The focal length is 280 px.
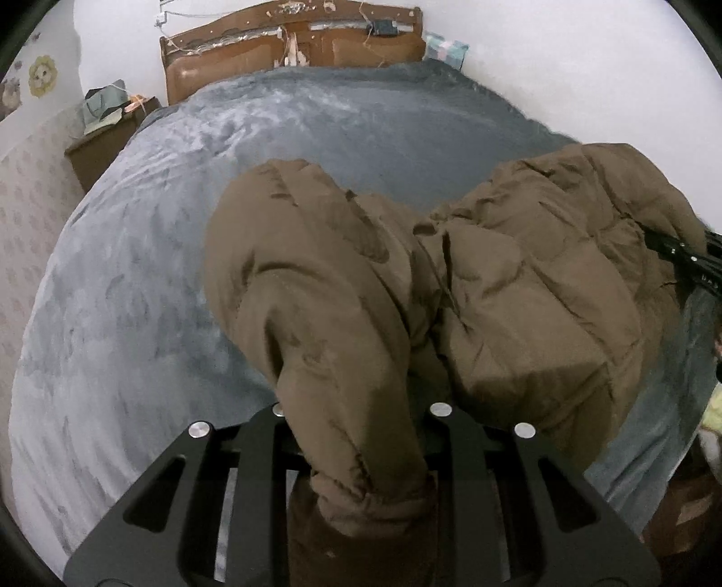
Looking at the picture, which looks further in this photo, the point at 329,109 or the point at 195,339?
the point at 329,109

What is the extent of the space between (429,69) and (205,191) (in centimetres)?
156.1

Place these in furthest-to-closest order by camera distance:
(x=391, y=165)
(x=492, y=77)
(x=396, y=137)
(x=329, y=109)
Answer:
1. (x=492, y=77)
2. (x=329, y=109)
3. (x=396, y=137)
4. (x=391, y=165)

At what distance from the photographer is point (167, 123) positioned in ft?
2.68

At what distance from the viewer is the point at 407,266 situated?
11.9 centimetres

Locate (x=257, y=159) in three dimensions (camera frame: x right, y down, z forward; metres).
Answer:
(-0.228, -0.283, 0.535)

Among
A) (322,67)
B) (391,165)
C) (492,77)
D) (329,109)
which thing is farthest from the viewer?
(322,67)

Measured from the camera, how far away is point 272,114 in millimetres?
764

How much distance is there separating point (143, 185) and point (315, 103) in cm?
65.4

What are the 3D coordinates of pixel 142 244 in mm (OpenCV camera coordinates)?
(-369, -74, 359)

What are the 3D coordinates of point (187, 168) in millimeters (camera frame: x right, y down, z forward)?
(-415, -286, 523)

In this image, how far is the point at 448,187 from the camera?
19.08 inches

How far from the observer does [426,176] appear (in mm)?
505

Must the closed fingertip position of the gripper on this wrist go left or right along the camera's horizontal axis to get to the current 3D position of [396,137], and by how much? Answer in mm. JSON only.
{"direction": "right", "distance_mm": 89}

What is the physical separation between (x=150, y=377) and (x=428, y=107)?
108.2 centimetres

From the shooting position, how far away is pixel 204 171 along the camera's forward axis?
506 mm

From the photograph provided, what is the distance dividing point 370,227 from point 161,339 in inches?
11.28

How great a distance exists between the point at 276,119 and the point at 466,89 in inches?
40.60

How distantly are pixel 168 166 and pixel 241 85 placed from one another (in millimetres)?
846

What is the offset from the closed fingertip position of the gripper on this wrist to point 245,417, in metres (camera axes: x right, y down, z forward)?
(-0.105, 0.083, 0.086)

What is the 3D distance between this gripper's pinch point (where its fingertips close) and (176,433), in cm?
21.7

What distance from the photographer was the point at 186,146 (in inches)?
24.56

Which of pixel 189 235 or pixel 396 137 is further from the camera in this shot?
pixel 396 137

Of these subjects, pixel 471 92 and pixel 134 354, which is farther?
pixel 471 92

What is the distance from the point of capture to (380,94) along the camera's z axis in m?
0.94

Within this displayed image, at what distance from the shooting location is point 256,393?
232 mm

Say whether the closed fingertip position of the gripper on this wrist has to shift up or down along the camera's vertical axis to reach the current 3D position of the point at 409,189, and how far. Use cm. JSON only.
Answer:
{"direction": "up", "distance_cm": 21.1}
